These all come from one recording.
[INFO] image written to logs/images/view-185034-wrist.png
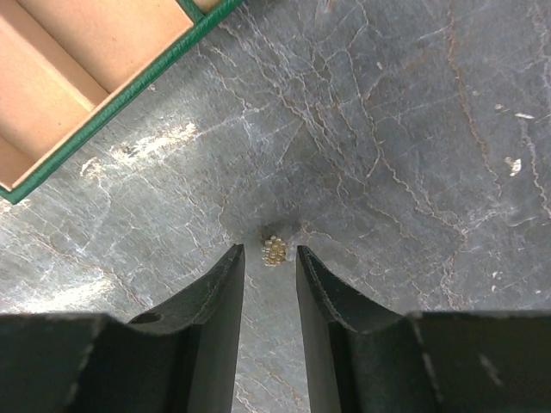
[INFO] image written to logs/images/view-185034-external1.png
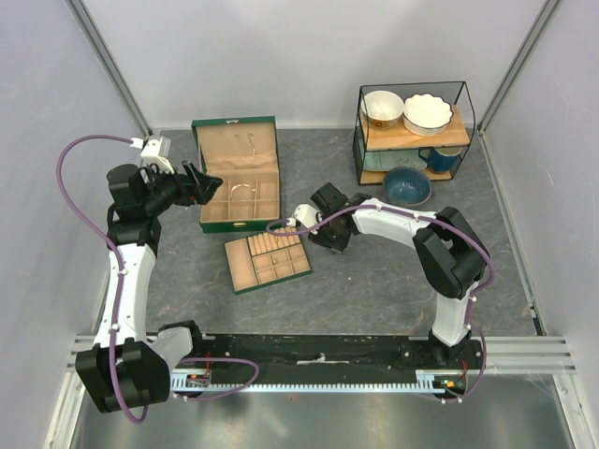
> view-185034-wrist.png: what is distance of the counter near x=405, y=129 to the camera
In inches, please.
approx. 5.3 inches
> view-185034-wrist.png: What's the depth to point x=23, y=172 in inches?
approx. 4.7 inches
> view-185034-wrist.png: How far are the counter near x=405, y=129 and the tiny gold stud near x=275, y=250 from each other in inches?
approx. 3.0 inches
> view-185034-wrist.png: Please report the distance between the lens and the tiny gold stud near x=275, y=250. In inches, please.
approx. 6.1 inches
